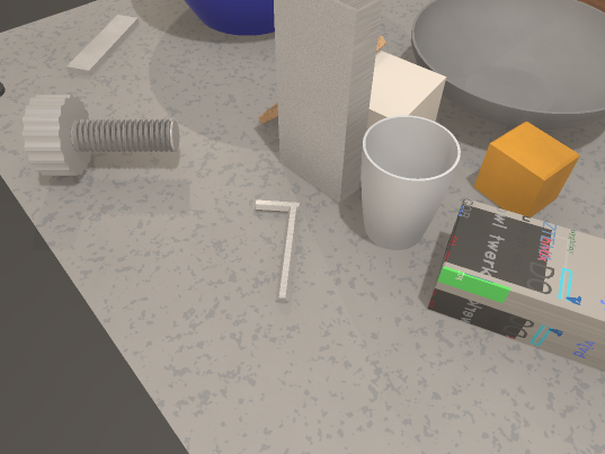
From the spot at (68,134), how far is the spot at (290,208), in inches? 5
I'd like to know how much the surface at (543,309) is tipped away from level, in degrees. 90
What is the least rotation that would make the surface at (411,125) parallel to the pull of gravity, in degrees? 2
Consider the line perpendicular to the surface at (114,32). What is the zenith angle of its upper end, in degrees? 1
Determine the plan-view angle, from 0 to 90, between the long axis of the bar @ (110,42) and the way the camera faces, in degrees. 15
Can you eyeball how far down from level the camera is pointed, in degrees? 51
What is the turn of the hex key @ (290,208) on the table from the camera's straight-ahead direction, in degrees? 5
